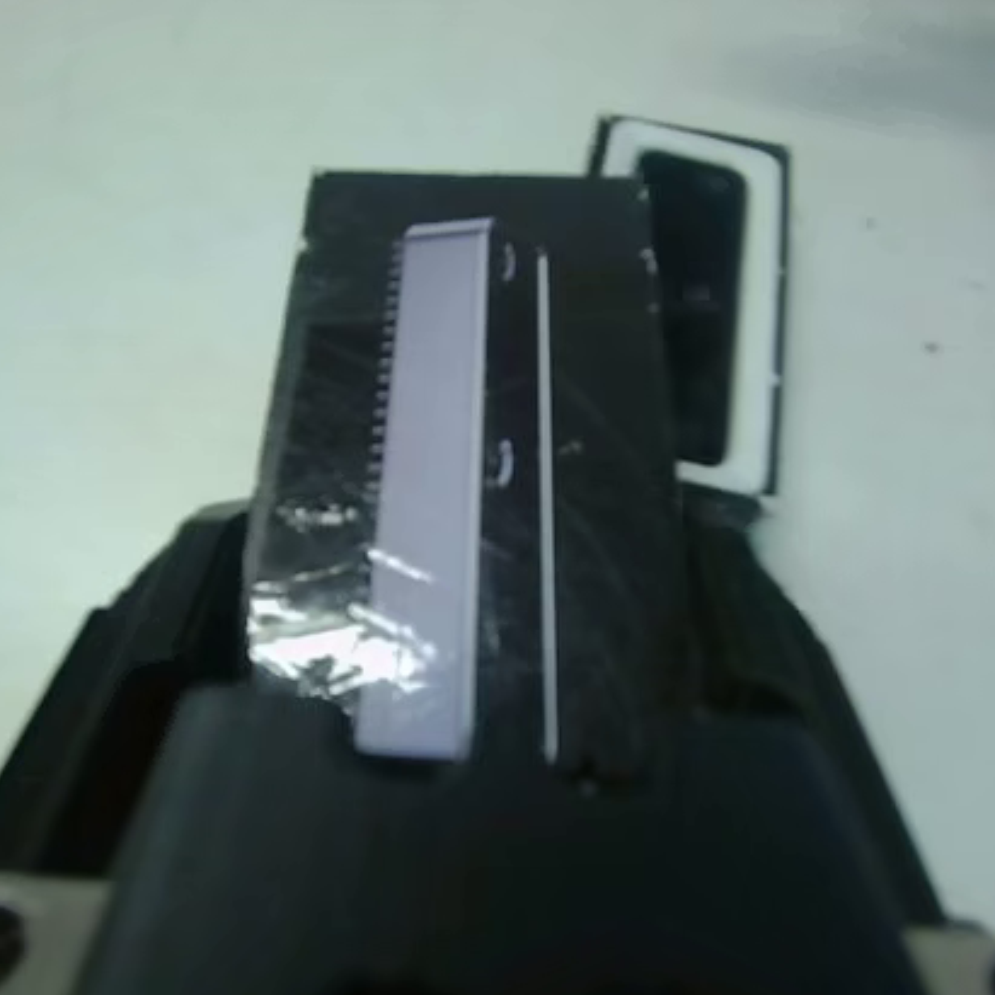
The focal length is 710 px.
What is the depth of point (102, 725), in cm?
7.1
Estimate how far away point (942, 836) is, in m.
0.136
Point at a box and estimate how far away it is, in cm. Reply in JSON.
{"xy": [710, 294], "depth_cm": 16.2}
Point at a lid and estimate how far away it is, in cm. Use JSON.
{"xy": [468, 509], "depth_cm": 8.8}
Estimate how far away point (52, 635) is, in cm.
14.9
